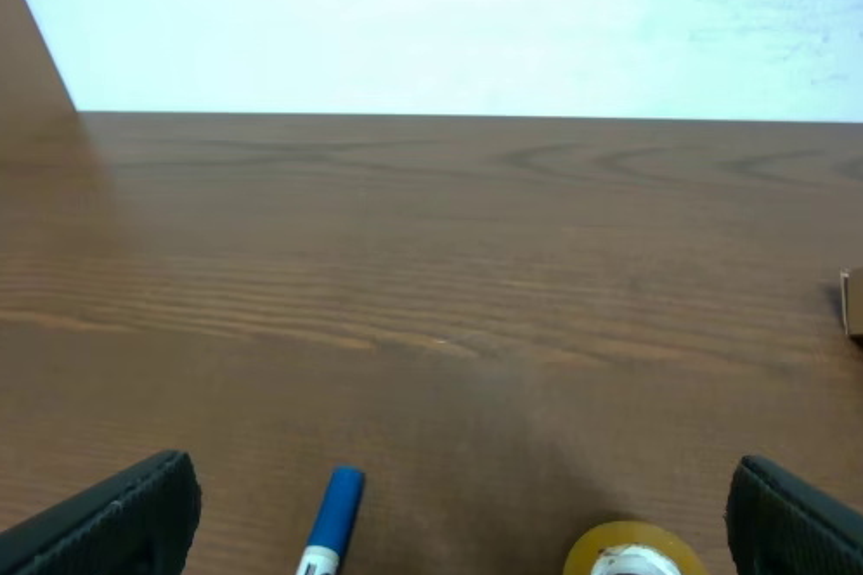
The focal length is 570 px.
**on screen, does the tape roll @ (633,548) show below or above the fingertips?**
below

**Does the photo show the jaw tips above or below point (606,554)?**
above

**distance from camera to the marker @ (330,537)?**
23.2 centimeters

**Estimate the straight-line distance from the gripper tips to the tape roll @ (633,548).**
15.7 centimeters

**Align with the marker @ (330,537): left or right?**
left

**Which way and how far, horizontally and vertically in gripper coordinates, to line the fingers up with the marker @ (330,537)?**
left by 5.1 centimeters, then down by 12.3 centimeters

